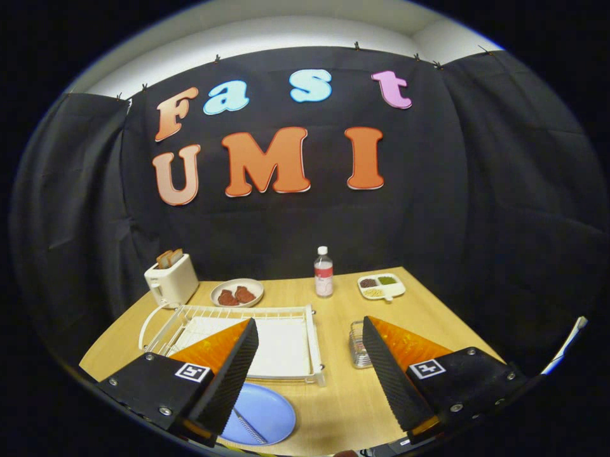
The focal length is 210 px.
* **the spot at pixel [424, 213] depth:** 78 cm
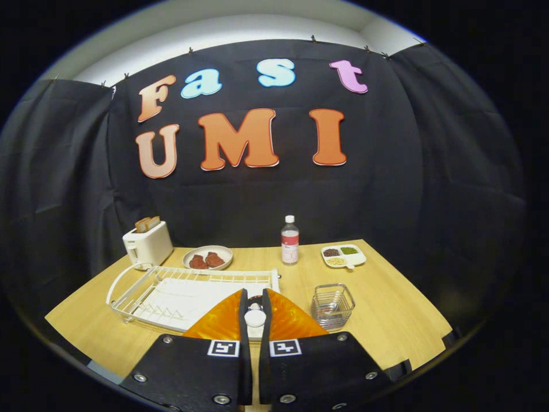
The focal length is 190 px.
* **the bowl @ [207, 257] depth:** 63 cm
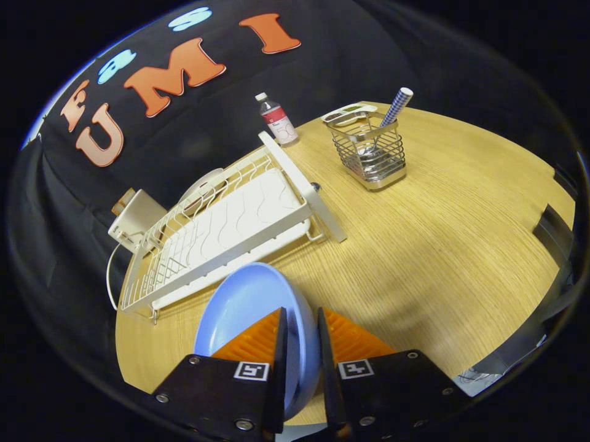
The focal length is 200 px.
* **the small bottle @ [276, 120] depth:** 43 cm
